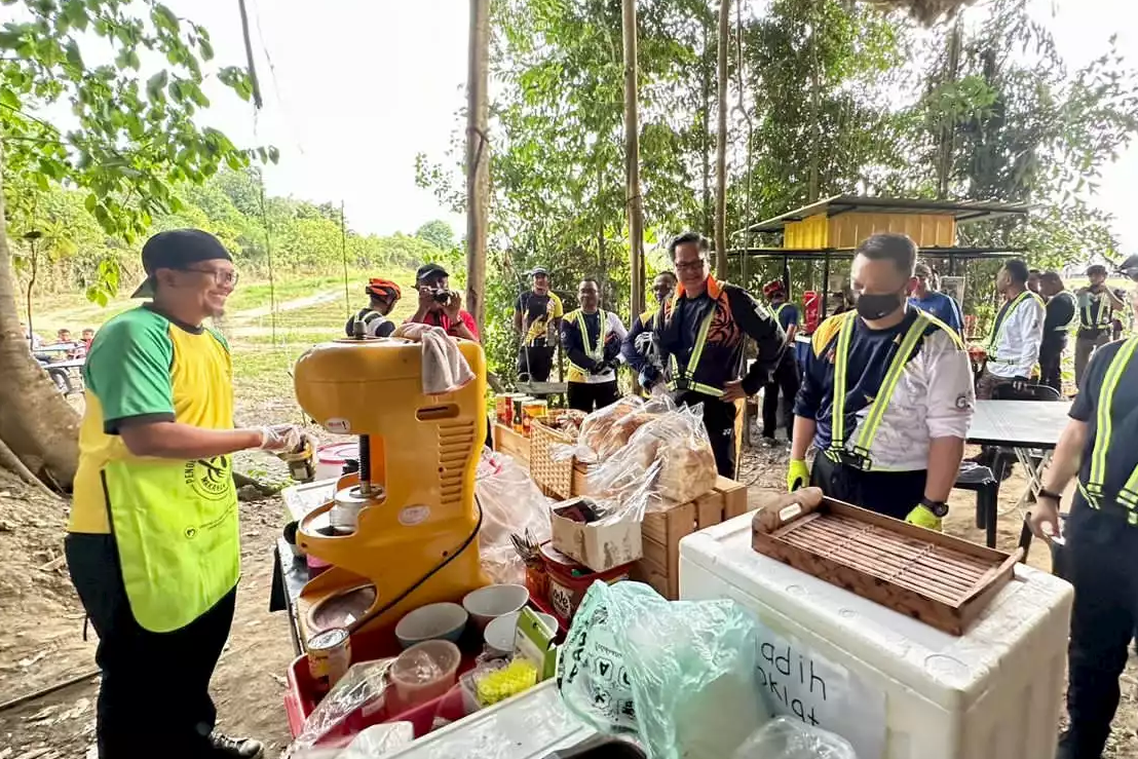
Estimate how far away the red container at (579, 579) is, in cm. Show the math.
Edges: (545, 565), (632, 565)
Actual span ~ 24.7 cm
Apparent span = 632 - 545 = 87 px
Focal length ~ 560 px
Distance = focal length * actual span / apparent span = 560 * 24.7 / 87 = 159.0 cm
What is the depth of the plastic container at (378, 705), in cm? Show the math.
Edges: (284, 699), (465, 704)
Actual span ~ 37.8 cm
Apparent span = sqrt((465 - 284)**2 + (704 - 699)**2) = 181 px
Distance = focal length * actual span / apparent span = 560 * 37.8 / 181 = 117.0 cm
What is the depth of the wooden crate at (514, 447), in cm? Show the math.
Edges: (496, 419), (528, 469)
Actual span ~ 31.0 cm
Apparent span = sqrt((528 - 496)**2 + (469 - 419)**2) = 59 px
Distance = focal length * actual span / apparent span = 560 * 31.0 / 59 = 294.2 cm
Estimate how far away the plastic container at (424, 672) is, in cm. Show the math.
Edges: (388, 687), (461, 656)
Actual span ~ 17.3 cm
Apparent span = sqrt((461 - 388)**2 + (687 - 656)**2) = 79 px
Distance = focal length * actual span / apparent span = 560 * 17.3 / 79 = 122.6 cm
